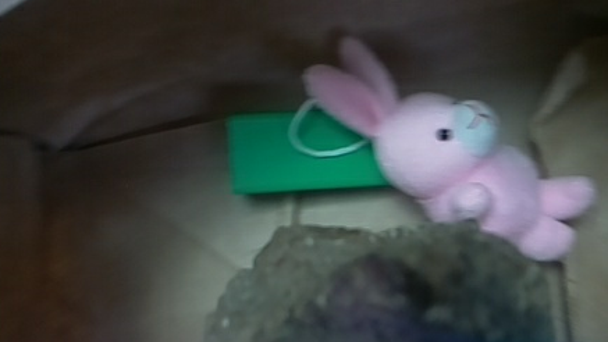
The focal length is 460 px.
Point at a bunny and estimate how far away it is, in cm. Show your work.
Location: (438, 153)
Edges: (322, 65), (572, 243)
Size in the image = √((572 - 322)² + (243 - 65)²) = 307 px
True size ≈ 12.6 cm
Distance from the camera = focal length · true size / size in the image = 460 · 12.6 / 307 = 18.9 cm
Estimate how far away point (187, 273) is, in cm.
20.6
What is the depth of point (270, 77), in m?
0.193
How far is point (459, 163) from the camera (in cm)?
17.4
